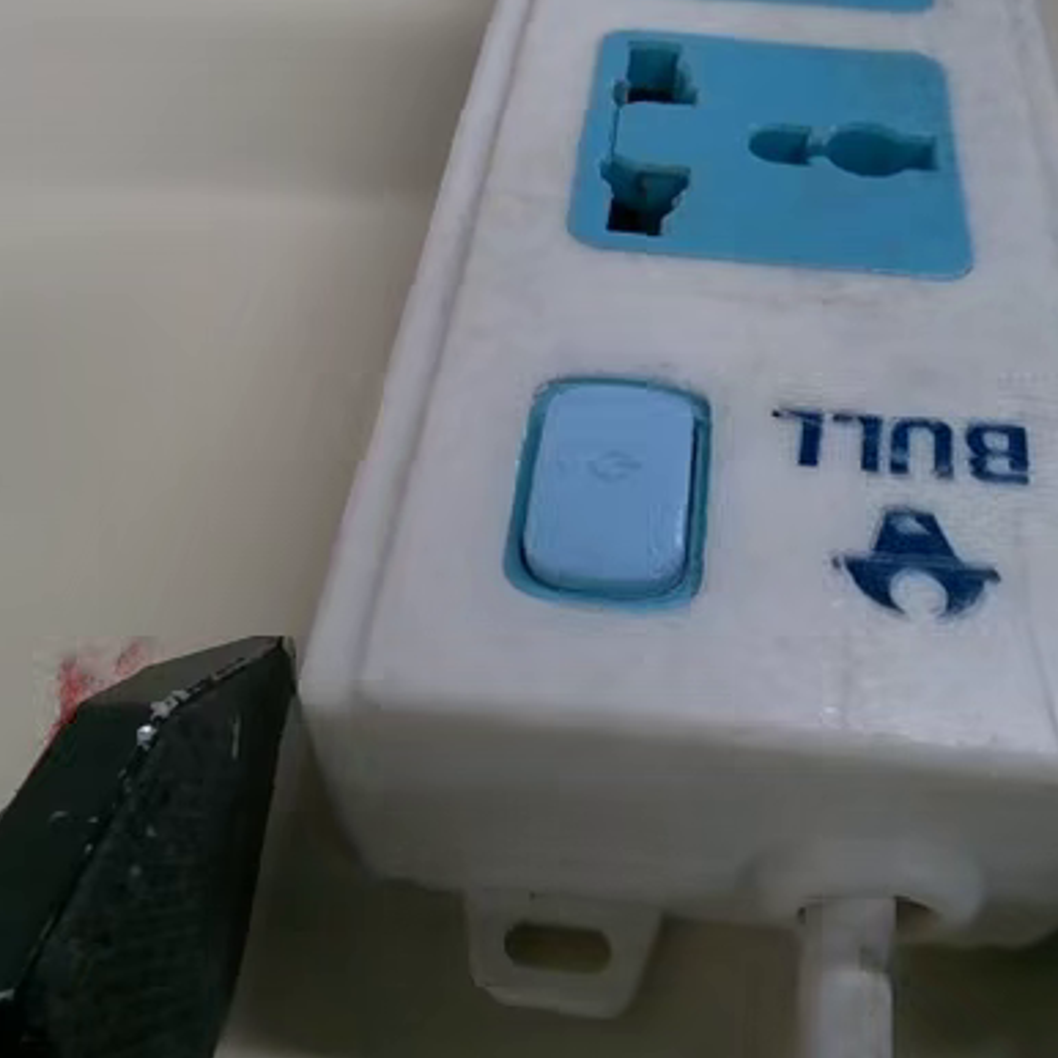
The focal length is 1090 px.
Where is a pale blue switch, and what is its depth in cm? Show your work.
Pixel: (609, 497)
Opposite edges: (522, 486), (700, 495)
Size in pixels = sqrt((700 - 522)^2 + (495 - 486)^2) = 178 px
True size: about 1.2 cm
Depth = focal length * true size / size in pixels = 1090 * 1.2 / 178 = 7.3 cm
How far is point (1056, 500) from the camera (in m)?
0.076
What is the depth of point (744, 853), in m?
0.080
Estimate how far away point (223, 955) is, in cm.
7.8
